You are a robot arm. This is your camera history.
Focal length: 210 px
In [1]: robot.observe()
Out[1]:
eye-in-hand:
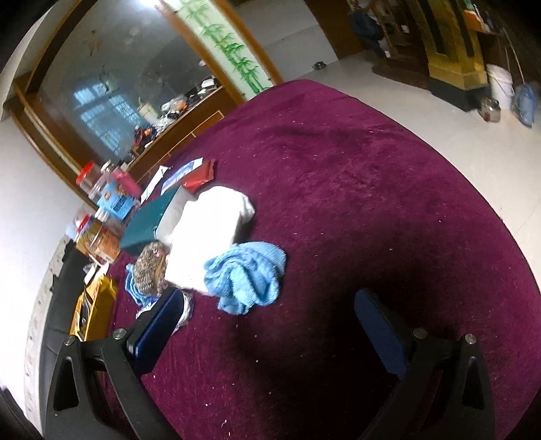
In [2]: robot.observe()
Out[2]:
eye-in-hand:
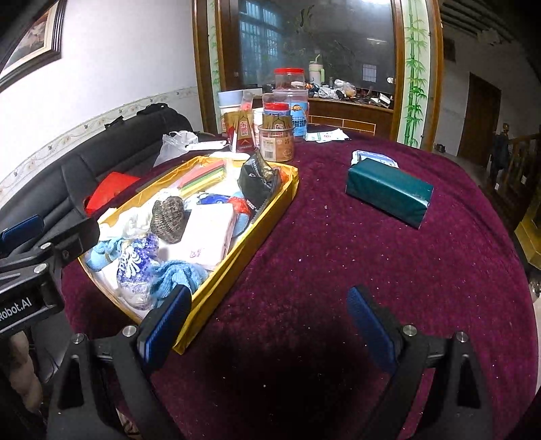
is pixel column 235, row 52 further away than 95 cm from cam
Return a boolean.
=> true
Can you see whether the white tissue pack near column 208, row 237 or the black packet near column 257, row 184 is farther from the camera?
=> the black packet
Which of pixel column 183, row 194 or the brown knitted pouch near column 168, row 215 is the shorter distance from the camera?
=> the brown knitted pouch near column 168, row 215
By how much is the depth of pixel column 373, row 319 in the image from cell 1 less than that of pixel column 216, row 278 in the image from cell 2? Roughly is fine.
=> 9 cm
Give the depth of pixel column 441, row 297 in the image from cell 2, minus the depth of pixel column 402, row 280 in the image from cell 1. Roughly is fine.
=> 7 cm
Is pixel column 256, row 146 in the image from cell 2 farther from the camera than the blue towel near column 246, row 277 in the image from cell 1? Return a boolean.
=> true
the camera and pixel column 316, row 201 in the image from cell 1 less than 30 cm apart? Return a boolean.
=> true
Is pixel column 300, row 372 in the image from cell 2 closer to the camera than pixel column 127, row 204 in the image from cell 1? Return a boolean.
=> true
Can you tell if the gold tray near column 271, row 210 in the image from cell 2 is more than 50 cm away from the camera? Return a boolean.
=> false
